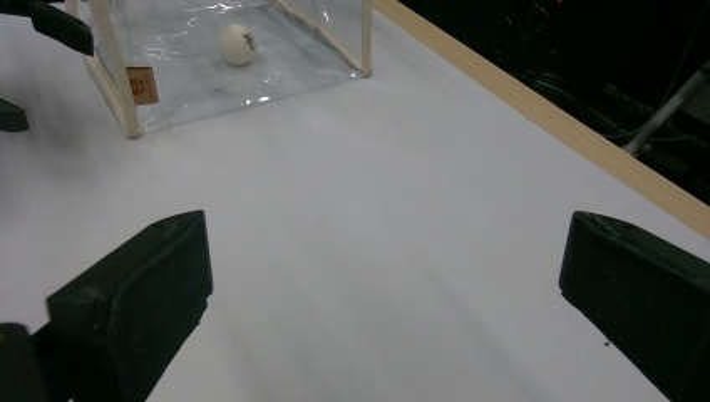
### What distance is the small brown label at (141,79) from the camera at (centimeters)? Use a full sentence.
From the lens, the small brown label at (141,79) is about 27.4 centimeters away.

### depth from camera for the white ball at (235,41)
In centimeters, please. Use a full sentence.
The camera sees the white ball at (235,41) at a depth of 37.4 centimeters.

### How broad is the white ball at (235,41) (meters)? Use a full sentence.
The true width of the white ball at (235,41) is 0.038 meters.

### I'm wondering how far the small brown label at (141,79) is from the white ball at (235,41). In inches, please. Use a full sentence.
The estimated distance from the small brown label at (141,79) to the white ball at (235,41) is 5.1 inches.

